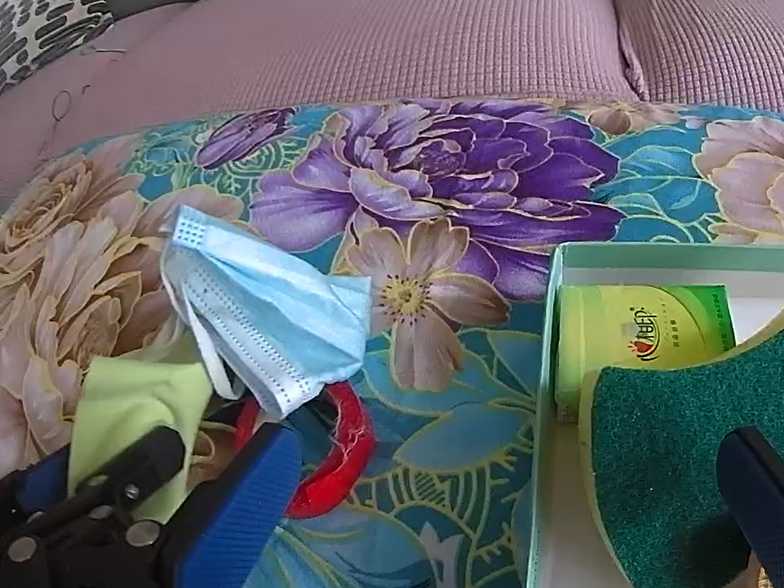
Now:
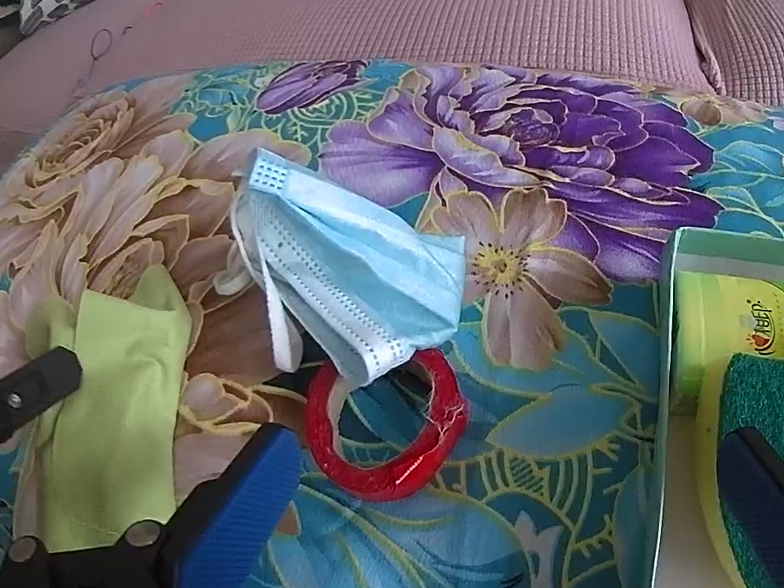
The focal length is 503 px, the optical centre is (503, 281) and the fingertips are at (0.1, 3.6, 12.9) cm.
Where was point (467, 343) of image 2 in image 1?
[376, 370]
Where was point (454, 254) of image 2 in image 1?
[359, 293]
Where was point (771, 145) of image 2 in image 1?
[681, 146]
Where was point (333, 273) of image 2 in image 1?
[252, 315]
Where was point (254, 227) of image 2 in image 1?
[181, 276]
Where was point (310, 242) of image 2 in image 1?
[230, 289]
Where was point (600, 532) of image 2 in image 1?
[498, 539]
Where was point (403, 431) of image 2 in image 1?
[321, 453]
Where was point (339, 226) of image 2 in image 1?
[254, 274]
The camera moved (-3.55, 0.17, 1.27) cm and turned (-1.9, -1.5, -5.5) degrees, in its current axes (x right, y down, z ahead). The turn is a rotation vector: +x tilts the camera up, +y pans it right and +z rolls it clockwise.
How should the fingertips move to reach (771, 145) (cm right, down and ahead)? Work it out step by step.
In image 1: (681, 146)
Lens distortion: too large to triangulate
Estimated depth ~ 24.5 cm
Right of the camera ~ 14.9 cm
Down from the camera ~ -7.6 cm
From the fingertips = (right, down, depth) - fingertips = (14.9, -7.6, 24.5) - (0.1, 3.6, 12.9) = (14.8, -11.2, 11.6) cm
If I closed now, would that point be between the fingertips? no
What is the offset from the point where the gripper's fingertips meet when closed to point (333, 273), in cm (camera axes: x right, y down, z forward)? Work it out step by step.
In image 1: (252, 315)
Lens distortion: too large to triangulate
Estimated depth ~ 15.4 cm
Right of the camera ~ -5.4 cm
Down from the camera ~ -0.3 cm
From the fingertips = (right, down, depth) - fingertips = (-5.4, -0.3, 15.4) - (0.1, 3.6, 12.9) = (-5.5, -3.9, 2.5) cm
If I closed now, would that point be between the fingertips? no
